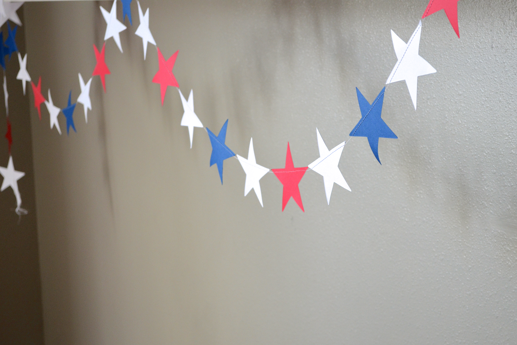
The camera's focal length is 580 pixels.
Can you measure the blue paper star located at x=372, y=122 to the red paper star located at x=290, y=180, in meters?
Around 0.11 m
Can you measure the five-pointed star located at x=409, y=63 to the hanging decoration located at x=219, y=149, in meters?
Around 0.25 m
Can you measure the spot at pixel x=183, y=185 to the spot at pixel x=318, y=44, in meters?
Around 0.33 m
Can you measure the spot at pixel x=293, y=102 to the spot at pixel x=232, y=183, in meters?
Around 0.16 m
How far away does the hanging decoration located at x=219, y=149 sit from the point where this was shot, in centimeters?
Around 66 cm
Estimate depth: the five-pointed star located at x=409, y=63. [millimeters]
Around 501 mm
